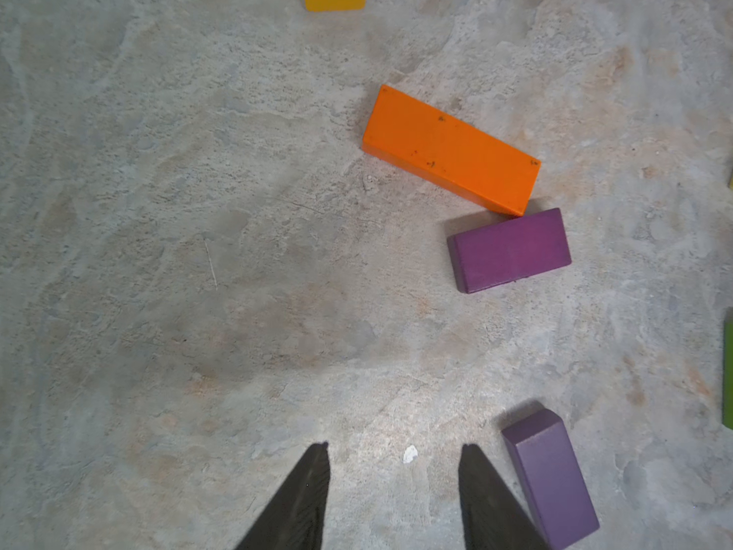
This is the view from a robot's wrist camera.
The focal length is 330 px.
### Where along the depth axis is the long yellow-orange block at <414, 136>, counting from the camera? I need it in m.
0.159 metres

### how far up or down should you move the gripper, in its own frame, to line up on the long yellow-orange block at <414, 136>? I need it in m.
0.069 metres up

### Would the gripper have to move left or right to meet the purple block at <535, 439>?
right

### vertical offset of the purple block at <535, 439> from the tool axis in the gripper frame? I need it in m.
0.060 metres down

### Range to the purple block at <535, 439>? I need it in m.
0.168 metres

